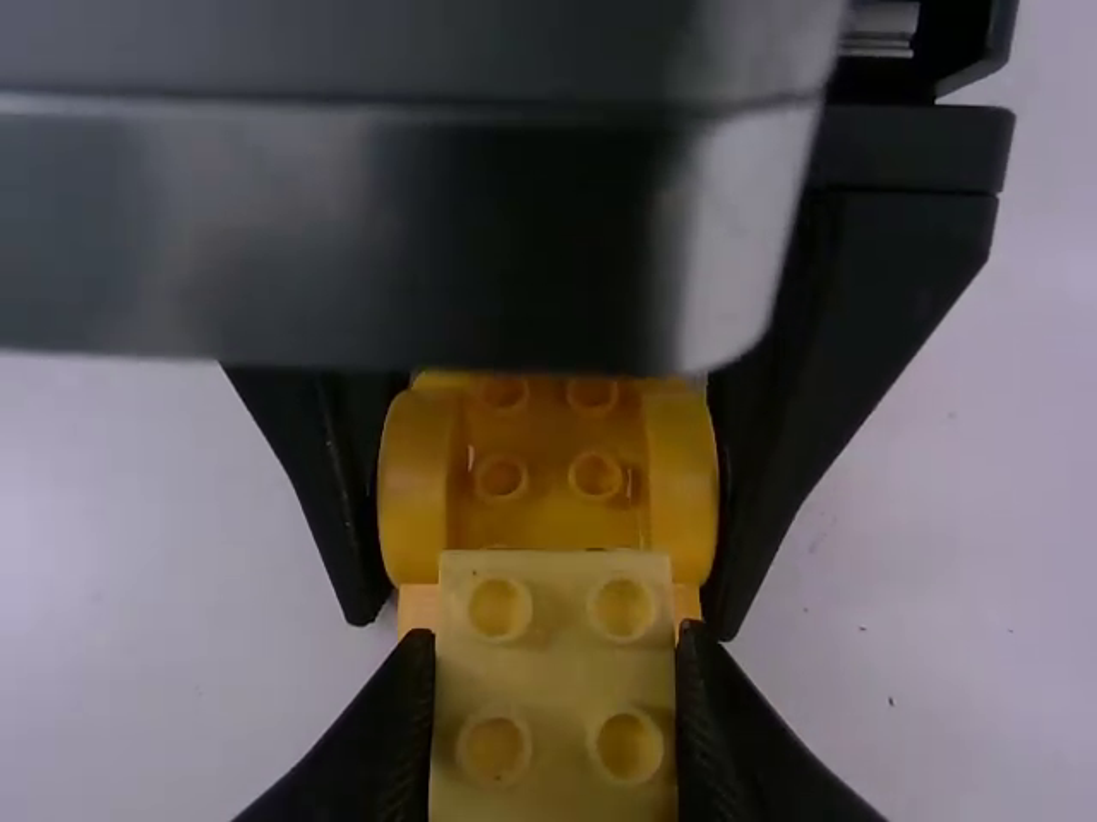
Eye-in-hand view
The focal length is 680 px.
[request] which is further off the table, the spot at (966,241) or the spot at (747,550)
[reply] the spot at (966,241)
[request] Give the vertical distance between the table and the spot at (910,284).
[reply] 7.1 cm
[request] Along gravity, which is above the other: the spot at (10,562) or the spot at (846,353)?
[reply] the spot at (846,353)
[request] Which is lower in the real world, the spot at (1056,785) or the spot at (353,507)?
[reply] the spot at (1056,785)
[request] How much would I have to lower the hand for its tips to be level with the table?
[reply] 3.6 cm
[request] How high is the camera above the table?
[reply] 13.7 cm
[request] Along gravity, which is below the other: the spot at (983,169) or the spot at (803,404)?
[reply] the spot at (803,404)
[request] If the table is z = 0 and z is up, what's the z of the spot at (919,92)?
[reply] 8.0 cm
